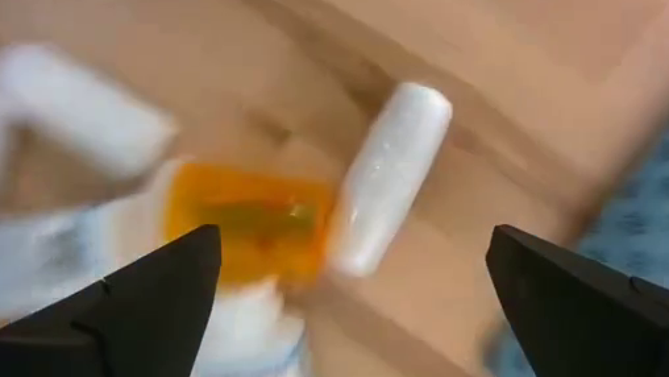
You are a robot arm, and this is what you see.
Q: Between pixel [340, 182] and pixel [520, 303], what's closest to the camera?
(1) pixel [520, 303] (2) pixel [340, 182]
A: (1)
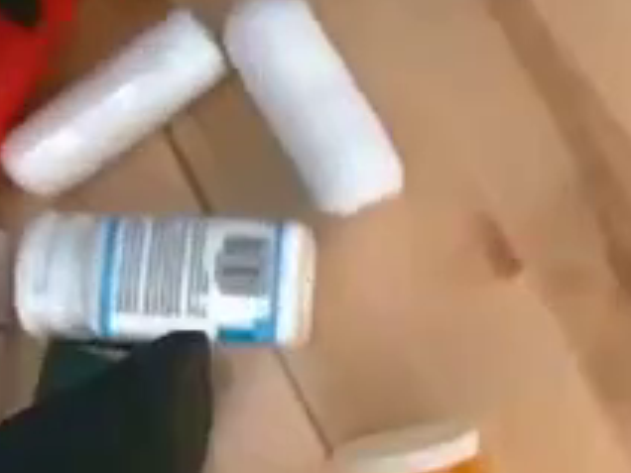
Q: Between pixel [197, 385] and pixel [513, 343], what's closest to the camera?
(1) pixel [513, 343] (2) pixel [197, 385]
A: (2)
